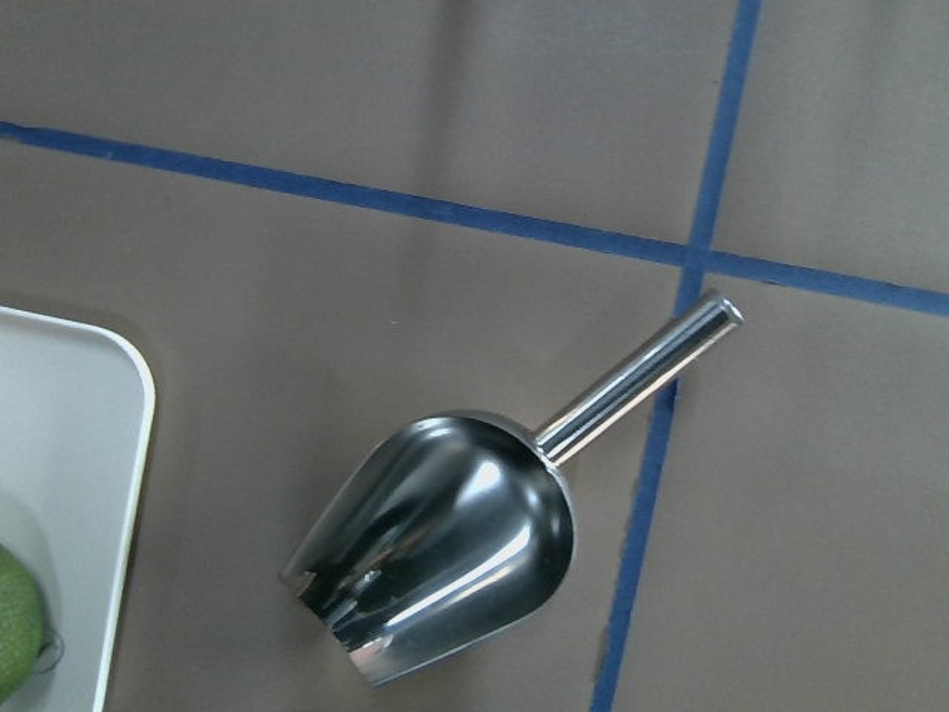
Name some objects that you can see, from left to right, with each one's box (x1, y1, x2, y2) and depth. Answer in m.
white tray: [0, 307, 154, 712]; 0.341 m
green round object: [0, 546, 43, 703]; 0.325 m
metal scoop: [282, 292, 743, 685]; 0.298 m

